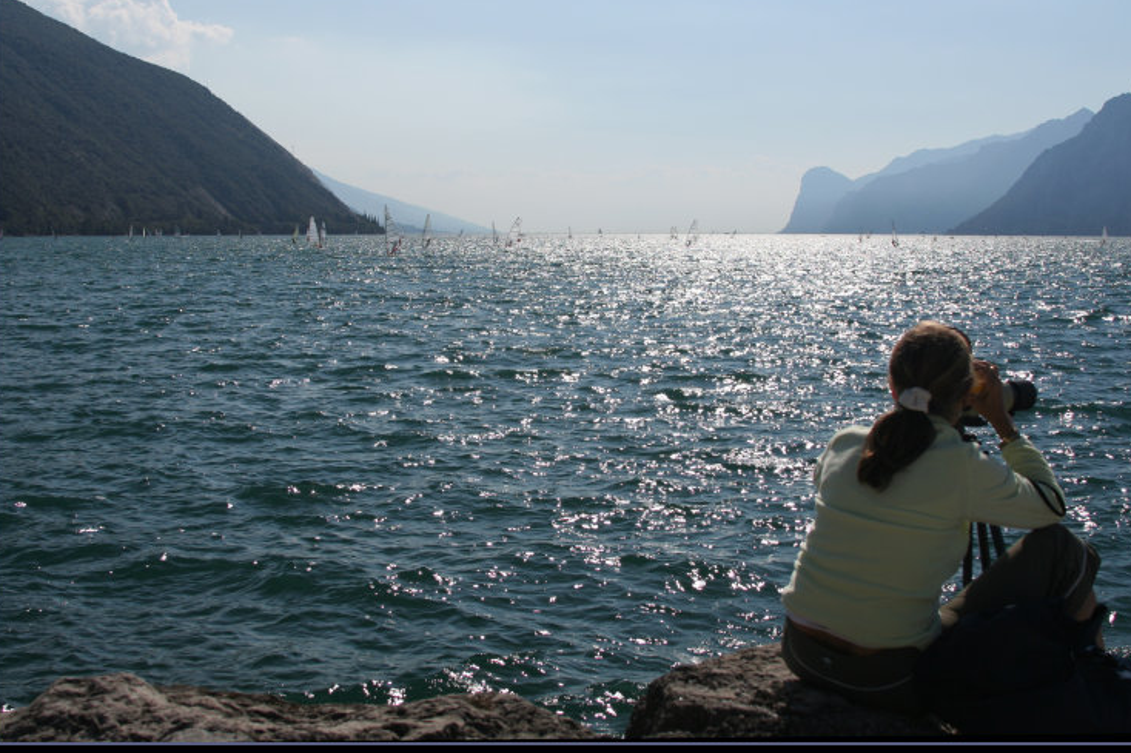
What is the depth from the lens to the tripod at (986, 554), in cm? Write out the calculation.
Edges: (979, 523), (965, 588)
Physical span across the line of sight ~ 36.5 cm
Apparent span = sqrt((979 - 965)**2 + (588 - 523)**2) = 66 px
Focal length ~ 840 px
Depth = focal length * physical span / apparent span = 840 * 36.5 / 66 = 464.5 cm
